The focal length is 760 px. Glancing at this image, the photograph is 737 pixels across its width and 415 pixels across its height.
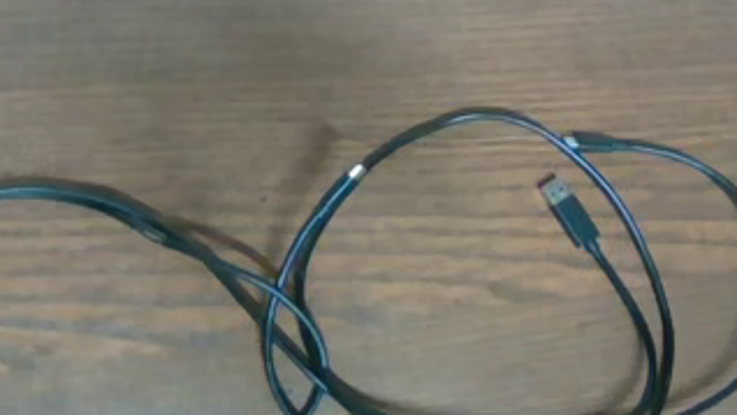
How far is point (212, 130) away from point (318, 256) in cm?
8.7

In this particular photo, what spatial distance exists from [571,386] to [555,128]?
0.474 ft

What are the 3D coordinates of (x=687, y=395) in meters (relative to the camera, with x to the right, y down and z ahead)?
(0.172, 0.101, 0.405)

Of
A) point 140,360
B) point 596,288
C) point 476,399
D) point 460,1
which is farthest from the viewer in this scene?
point 460,1

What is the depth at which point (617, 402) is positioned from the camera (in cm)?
39.7

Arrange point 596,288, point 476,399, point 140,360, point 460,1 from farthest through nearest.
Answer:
point 460,1 → point 596,288 → point 476,399 → point 140,360

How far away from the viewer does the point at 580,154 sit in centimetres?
43.0

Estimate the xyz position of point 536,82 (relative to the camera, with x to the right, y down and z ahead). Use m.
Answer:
(0.097, -0.072, 0.440)

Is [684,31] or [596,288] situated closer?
[596,288]

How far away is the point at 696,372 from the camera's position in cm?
41.0

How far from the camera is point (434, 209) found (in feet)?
1.335

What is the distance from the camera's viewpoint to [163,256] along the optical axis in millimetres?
374

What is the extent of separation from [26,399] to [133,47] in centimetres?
18.7

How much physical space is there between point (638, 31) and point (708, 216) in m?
0.120

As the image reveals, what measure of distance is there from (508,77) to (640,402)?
0.192m

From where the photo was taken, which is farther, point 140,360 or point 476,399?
point 476,399

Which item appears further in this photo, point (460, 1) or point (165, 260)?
point (460, 1)

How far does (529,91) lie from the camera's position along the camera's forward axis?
1.434 ft

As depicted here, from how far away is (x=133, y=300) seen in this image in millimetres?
366

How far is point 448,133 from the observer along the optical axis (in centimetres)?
42.1

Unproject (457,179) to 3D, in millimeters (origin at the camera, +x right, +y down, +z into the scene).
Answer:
(49, -15, 414)

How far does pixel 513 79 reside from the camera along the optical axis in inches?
17.23

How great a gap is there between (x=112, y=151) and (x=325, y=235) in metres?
0.117
